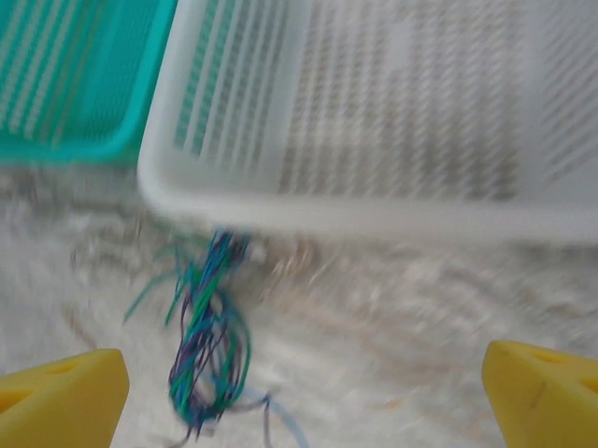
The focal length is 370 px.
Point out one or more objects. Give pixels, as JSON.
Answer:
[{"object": "cables", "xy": [206, 336]}]

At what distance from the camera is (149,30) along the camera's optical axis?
16.77 inches

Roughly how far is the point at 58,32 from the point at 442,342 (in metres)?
0.507

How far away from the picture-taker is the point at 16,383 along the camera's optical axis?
0.240ft

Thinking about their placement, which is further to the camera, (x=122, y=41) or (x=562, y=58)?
(x=122, y=41)

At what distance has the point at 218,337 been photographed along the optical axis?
0.293m

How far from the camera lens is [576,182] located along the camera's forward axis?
0.709 ft

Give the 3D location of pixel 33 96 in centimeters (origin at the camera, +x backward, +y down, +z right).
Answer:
(-39.6, -14.1, -29.3)

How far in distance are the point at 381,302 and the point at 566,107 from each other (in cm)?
17.5

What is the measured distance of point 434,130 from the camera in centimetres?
26.1

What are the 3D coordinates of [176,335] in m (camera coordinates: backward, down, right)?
(-0.310, 0.095, -0.106)

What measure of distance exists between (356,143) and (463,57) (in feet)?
0.325

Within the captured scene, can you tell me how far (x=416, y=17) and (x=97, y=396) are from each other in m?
0.323

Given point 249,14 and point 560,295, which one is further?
point 249,14

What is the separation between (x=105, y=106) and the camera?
422 millimetres

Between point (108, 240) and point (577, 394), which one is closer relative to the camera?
point (577, 394)

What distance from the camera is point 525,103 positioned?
0.792ft

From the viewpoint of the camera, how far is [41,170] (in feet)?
1.463
